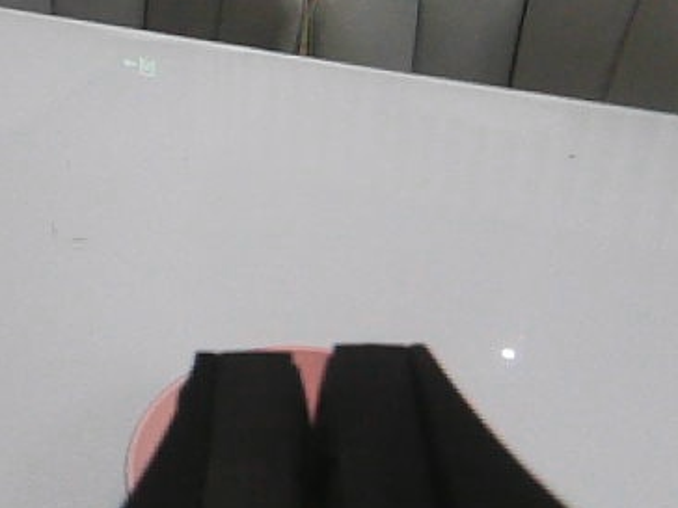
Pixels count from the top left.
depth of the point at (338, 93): 83.3 centimetres
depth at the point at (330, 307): 54.8 centimetres
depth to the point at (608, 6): 107.6 centimetres
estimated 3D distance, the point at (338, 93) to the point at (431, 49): 35.1 centimetres
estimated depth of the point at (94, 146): 70.0 centimetres
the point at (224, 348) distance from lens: 50.6 centimetres
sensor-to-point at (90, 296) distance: 53.3 centimetres
